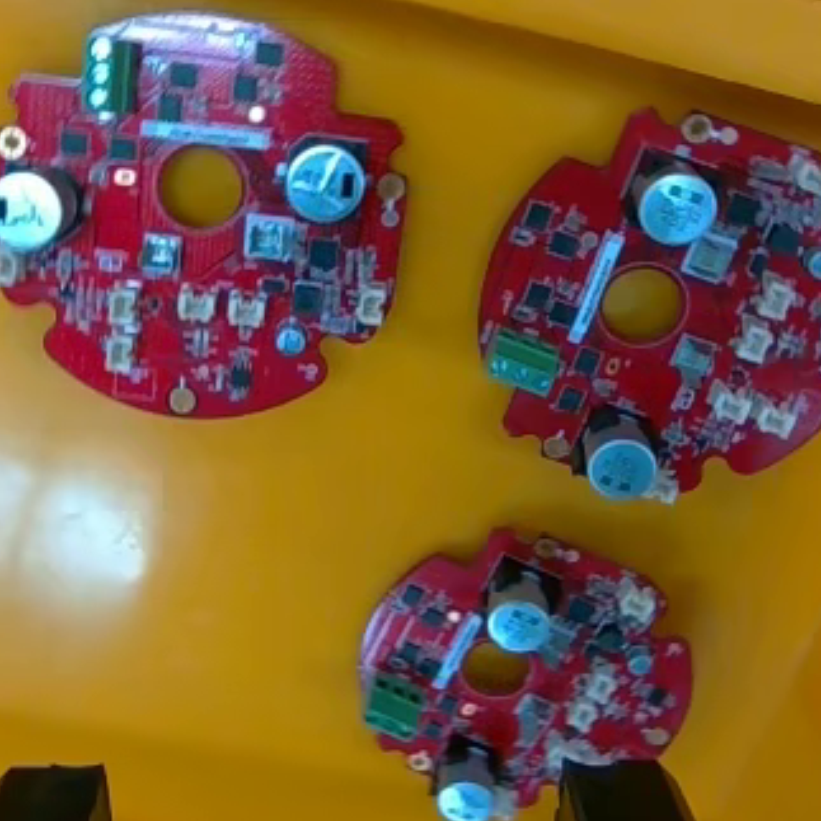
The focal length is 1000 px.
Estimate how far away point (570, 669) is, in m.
0.28
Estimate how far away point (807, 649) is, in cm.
28.7
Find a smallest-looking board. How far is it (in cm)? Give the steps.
Location: (524, 677)
Endpoints: (368, 730), (664, 607)
Apparent span = sqrt((664 - 368)**2 + (730 - 607)**2) = 321 px
Physical span ~ 8.7 cm
Distance from the camera = focal length * physical span / apparent span = 1000 * 8.7 / 321 = 27.1 cm
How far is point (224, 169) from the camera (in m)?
0.22
